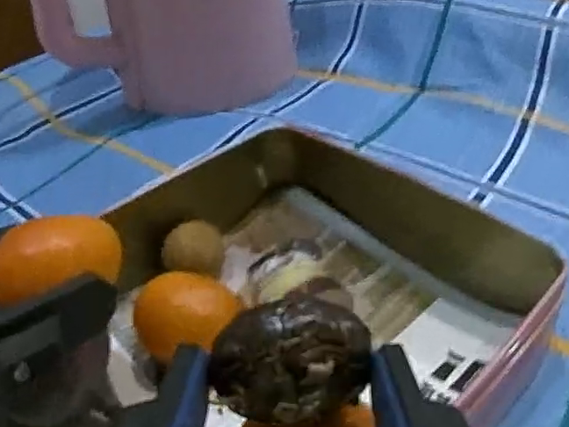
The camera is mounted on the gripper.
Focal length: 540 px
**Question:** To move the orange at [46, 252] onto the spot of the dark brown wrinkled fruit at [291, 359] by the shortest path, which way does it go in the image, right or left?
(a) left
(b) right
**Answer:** b

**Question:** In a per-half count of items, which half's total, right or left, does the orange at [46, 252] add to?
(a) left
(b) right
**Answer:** a

